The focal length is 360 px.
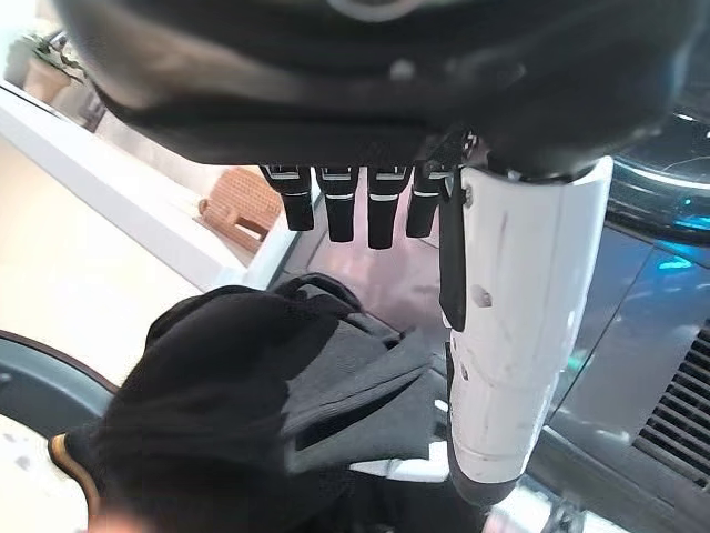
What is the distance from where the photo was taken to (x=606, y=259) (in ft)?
1.012

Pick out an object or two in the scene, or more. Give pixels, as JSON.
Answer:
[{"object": "garment", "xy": [244, 389]}]

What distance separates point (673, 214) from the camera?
0.292m

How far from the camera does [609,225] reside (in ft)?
1.022
